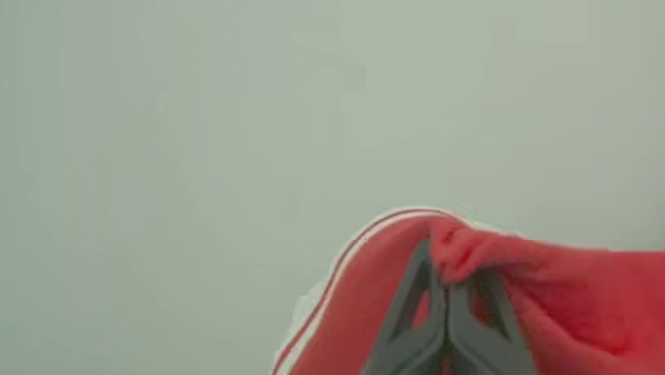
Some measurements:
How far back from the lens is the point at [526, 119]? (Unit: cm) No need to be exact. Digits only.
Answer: 66
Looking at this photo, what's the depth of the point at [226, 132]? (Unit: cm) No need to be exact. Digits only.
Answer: 56
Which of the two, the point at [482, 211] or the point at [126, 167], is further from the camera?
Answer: point at [482, 211]
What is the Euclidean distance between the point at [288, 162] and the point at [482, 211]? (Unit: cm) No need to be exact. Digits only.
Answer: 24
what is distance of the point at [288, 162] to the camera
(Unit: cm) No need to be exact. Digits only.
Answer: 59
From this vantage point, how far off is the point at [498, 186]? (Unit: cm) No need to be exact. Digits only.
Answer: 68
